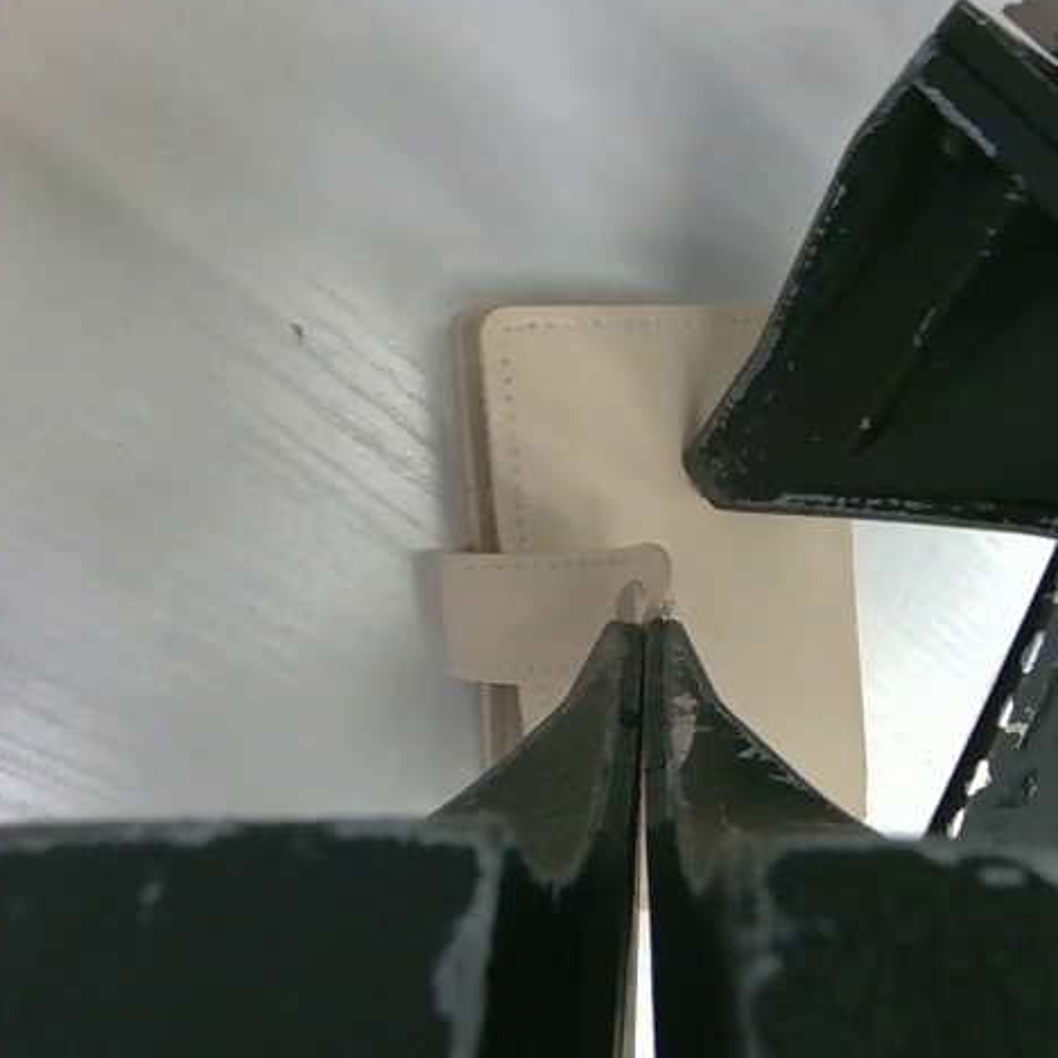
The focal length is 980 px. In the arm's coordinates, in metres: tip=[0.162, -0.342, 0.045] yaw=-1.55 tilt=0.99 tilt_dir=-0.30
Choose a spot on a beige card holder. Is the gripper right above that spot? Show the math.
Beige card holder: at (591, 380)
Spot straight below the gripper: (558, 624)
Error right in the picture ≈ -0.001 m
Error up in the picture ≈ 0.042 m
Picture right, in the arm's axes = (cos(yaw), sin(yaw)) = (cos(-1.55), sin(-1.55)) = (0.021, -1.000)
Picture up, in the arm's axes = (-sin(yaw), cos(yaw)) = (1.000, 0.021)
Move = error right × picture right + error up × picture up = -0.001 × (0.021, -1.000) + 0.042 × (1.000, 0.021) = (0.042, 0.002) m
New position = tip + move = (0.162, -0.342) + (0.042, 0.002) = (0.204, -0.340) m
Distance to move = √(0.042² + 0.002²) = 0.042 m
Lined up (within 0.02 m)? 0.042 ≥ 0.02, so no
